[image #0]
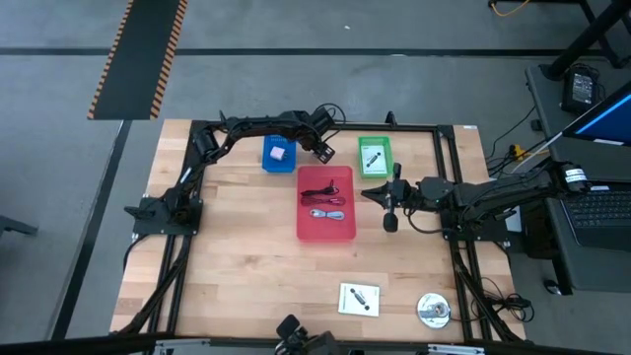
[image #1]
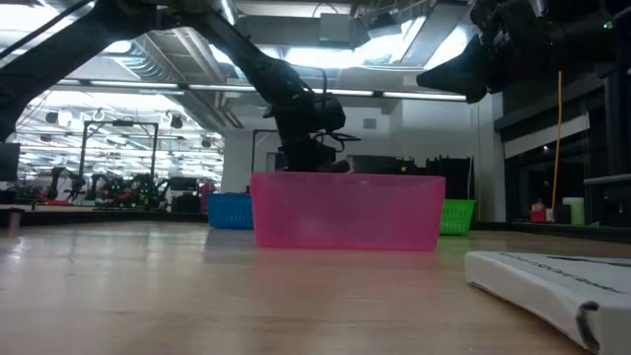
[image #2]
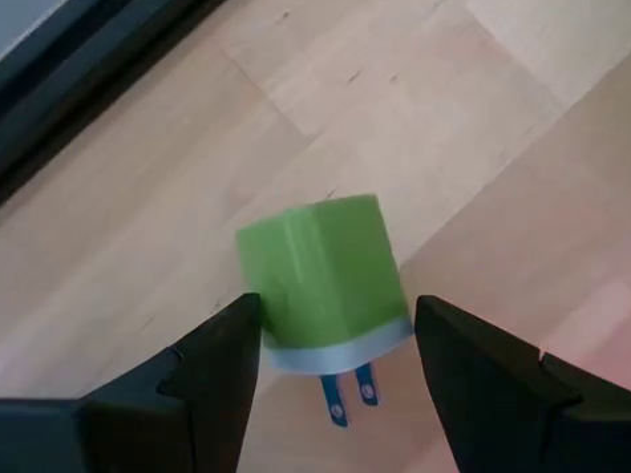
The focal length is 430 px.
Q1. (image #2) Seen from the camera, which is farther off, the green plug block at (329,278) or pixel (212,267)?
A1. Pixel (212,267)

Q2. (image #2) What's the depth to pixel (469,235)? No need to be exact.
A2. 5 inches

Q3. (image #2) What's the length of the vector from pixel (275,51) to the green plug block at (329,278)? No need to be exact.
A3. 3 inches

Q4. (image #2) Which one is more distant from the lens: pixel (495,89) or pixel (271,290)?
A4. Pixel (495,89)

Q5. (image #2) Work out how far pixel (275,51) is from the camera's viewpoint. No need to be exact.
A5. 5 inches

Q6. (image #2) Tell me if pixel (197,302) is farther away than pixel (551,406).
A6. Yes

